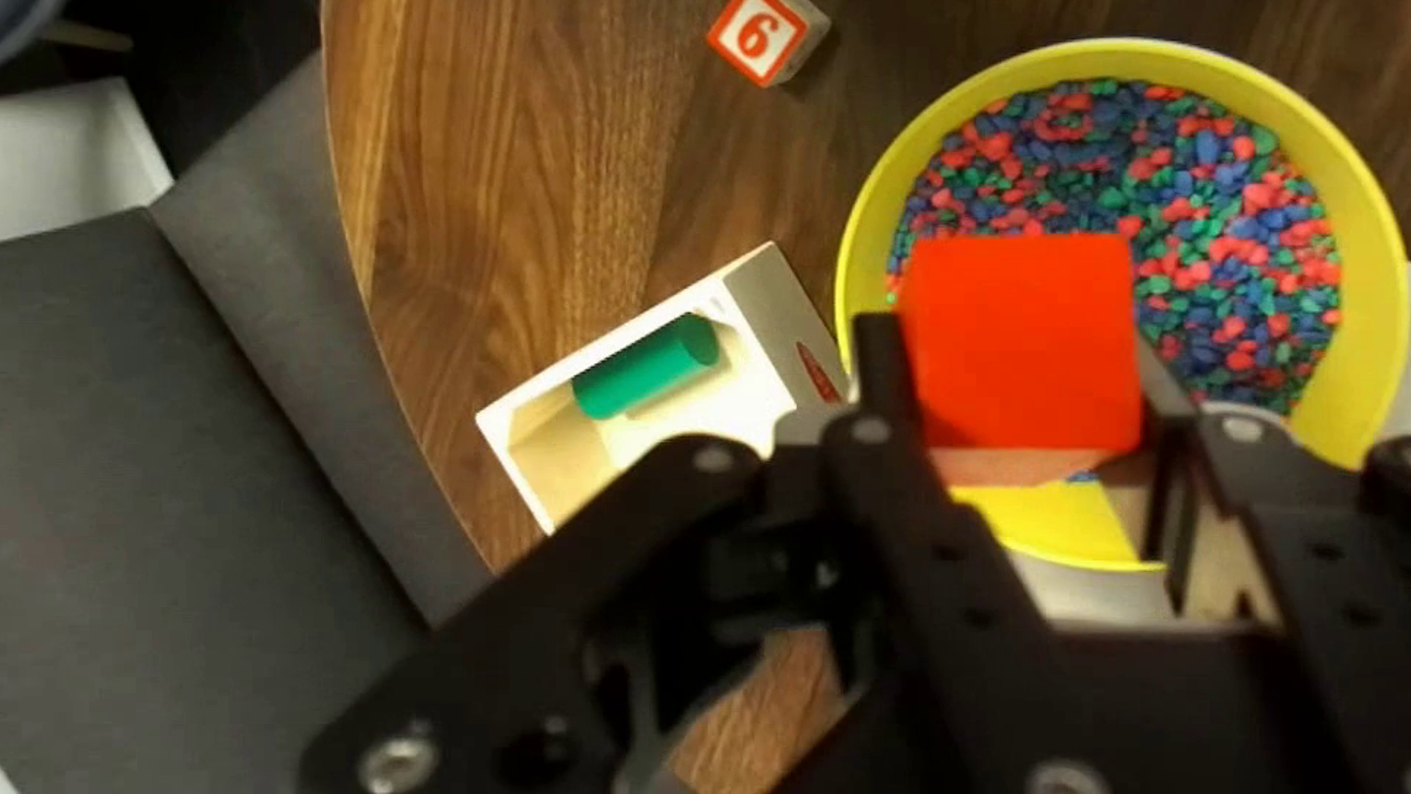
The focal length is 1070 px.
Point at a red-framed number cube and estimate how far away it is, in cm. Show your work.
Pixel: (766, 32)
Edge pixels: (730, 0), (804, 59)
Size in pixels = √((804 − 730)² + (59 − 0)²) = 95 px
True size ≈ 3.5 cm
Distance = focal length × true size ÷ size in pixels = 1070 × 3.5 ÷ 95 = 39.4 cm
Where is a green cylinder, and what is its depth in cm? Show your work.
Pixel: (669, 358)
Edge pixels: (577, 405), (714, 332)
Size in pixels = √((714 − 577)² + (405 − 332)²) = 155 px
True size ≈ 6.7 cm
Distance = focal length × true size ÷ size in pixels = 1070 × 6.7 ÷ 155 = 46.3 cm
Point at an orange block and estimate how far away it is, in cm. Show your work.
Pixel: (1013, 299)
Edge pixels: (913, 365), (1133, 352)
Size in pixels = √((1133 − 913)² + (365 − 352)²) = 220 px
True size ≈ 3.0 cm
Distance = focal length × true size ÷ size in pixels = 1070 × 3.0 ÷ 220 = 14.6 cm
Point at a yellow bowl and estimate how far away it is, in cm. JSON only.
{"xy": [1052, 521], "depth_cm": 38.2}
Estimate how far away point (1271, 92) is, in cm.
31.2
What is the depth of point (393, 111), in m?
0.496
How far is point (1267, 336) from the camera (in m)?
0.351
